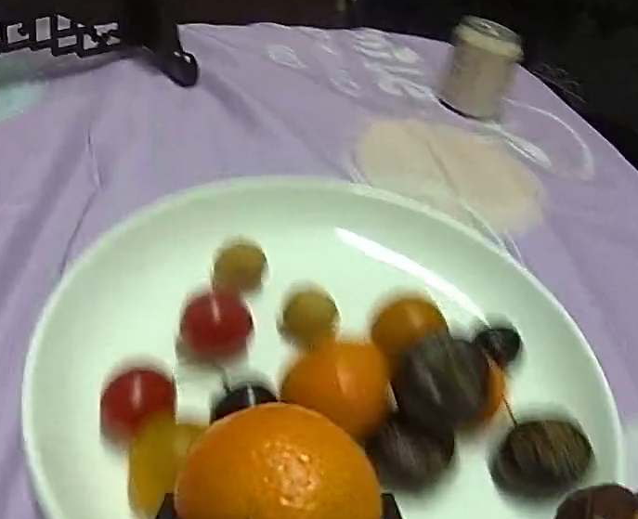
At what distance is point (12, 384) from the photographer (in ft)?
0.72

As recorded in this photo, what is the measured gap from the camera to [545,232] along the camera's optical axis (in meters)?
0.39

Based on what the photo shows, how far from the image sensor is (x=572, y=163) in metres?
0.49

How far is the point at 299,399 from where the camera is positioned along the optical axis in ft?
0.68

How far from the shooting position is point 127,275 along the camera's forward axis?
25.6 cm

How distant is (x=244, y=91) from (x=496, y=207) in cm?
23.2

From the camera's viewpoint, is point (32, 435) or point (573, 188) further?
point (573, 188)

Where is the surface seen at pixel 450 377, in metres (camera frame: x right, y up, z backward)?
(0.050, -0.043, -0.206)

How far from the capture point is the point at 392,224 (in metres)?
0.32

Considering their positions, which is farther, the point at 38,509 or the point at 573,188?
the point at 573,188

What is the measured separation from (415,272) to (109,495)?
199 millimetres

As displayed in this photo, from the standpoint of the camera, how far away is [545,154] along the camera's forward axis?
494mm

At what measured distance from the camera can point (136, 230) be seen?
26.4 cm

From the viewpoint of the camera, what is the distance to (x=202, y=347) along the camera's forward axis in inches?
9.06

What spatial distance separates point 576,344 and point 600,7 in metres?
1.25

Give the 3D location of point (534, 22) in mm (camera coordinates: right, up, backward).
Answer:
(493, 559, -1171)

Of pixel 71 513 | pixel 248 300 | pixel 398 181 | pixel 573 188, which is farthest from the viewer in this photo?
pixel 573 188

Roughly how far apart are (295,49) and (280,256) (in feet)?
1.18

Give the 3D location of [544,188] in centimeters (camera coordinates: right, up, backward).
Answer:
(18.4, 6.3, -44.3)

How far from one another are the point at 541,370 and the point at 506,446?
0.199 feet

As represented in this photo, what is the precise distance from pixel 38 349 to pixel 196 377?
0.230ft

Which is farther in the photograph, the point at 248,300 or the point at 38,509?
the point at 248,300

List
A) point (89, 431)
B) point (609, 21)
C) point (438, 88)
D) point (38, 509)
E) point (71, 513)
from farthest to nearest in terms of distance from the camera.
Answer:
point (609, 21) → point (438, 88) → point (89, 431) → point (38, 509) → point (71, 513)
